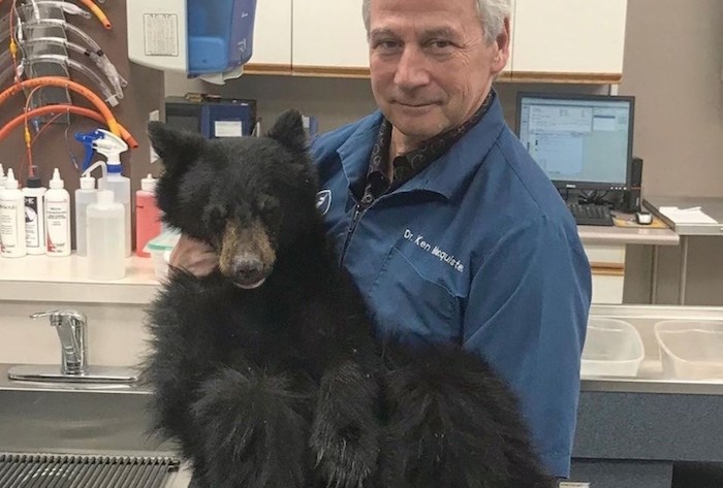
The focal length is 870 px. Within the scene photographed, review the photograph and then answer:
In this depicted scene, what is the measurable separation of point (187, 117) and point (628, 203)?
2.10 meters

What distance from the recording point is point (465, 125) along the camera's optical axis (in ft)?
4.13

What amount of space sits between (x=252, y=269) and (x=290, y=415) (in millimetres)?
225

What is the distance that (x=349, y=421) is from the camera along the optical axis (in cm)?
104

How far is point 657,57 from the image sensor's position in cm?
449

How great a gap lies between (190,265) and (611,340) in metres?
1.29

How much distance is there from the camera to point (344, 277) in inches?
49.3

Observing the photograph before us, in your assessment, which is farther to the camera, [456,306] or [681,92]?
[681,92]

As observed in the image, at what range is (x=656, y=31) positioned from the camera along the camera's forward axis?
4.47 meters

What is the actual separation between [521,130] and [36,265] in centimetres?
262

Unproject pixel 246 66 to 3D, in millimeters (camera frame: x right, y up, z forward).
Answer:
(-552, 852, 4188)

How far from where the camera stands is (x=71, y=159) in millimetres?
2303

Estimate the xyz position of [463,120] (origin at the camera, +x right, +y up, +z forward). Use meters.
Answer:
(0.15, 0.18, 1.25)

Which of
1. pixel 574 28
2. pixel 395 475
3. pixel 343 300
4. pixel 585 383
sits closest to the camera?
pixel 395 475

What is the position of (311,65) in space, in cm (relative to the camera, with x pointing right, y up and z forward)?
(-24, 86, 423)

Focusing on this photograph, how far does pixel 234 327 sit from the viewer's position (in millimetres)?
1171

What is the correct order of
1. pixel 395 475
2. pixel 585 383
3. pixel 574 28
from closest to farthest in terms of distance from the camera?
pixel 395 475 < pixel 585 383 < pixel 574 28

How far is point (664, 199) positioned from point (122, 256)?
3269 millimetres

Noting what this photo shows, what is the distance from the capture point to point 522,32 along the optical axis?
13.4ft

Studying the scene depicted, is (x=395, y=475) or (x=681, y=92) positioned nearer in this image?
(x=395, y=475)

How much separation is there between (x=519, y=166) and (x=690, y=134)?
3687 millimetres

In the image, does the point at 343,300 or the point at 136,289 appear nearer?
the point at 343,300

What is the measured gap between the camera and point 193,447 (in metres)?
1.15
